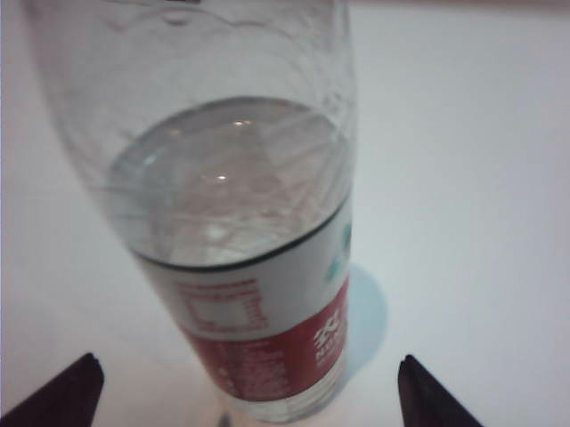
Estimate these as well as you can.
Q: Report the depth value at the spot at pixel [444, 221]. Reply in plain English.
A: The camera is separated from the spot at pixel [444, 221] by 24.5cm.
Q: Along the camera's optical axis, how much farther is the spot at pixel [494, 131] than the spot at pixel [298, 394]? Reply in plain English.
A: Relative to the camera, the spot at pixel [494, 131] is deeper than the spot at pixel [298, 394] by 13.7cm.
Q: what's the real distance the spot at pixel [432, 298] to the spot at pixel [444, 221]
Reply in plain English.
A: The distance separating the spot at pixel [432, 298] and the spot at pixel [444, 221] is roughly 5.4cm.
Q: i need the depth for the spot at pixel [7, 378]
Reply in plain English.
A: The spot at pixel [7, 378] appears at a camera distance of 20.7cm.
